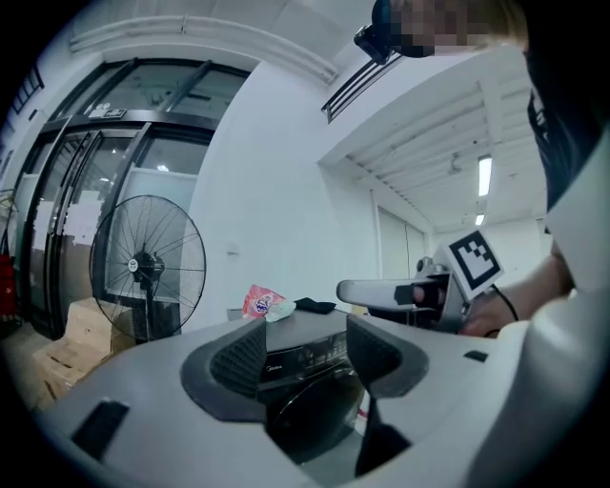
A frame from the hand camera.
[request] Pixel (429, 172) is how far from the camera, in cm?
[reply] 178.0 centimetres.
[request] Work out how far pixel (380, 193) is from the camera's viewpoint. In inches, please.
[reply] 94.9 inches.
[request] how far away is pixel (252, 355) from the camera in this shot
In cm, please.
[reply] 7.5 centimetres.
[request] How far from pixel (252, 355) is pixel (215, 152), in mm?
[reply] 1530 millimetres.
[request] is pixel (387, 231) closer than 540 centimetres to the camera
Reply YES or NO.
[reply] YES.
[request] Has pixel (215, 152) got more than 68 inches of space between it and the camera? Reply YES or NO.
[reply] NO.
